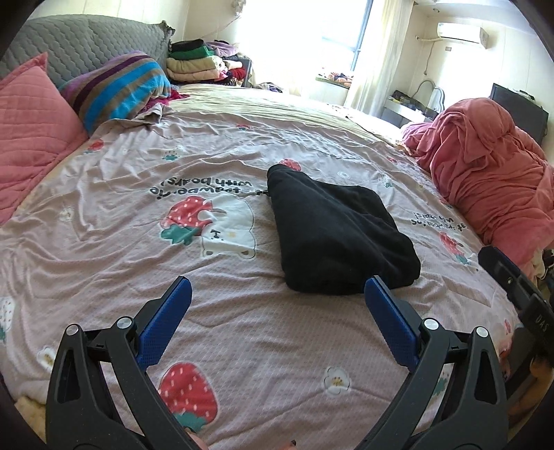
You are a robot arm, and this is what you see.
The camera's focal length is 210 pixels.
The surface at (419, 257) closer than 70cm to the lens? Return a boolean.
true

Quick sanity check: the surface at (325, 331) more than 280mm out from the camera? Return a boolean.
false

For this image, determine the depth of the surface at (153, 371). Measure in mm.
133mm

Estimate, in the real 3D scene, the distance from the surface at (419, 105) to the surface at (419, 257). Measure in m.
3.145m

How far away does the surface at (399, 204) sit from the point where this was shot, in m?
0.476m

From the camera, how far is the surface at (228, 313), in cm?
20.4cm

